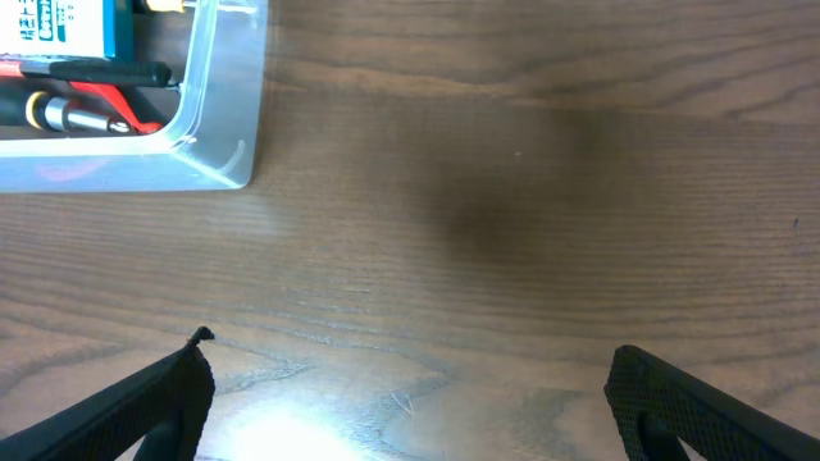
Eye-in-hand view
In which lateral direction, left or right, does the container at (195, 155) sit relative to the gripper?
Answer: left
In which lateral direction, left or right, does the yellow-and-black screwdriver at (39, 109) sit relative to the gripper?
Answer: left
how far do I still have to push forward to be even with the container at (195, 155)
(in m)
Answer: 0.132 meters
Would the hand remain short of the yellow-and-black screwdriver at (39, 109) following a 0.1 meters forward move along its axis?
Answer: yep
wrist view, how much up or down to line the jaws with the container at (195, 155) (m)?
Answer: up by 0.018 meters
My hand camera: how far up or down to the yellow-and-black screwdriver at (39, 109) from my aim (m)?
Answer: up by 0.031 meters
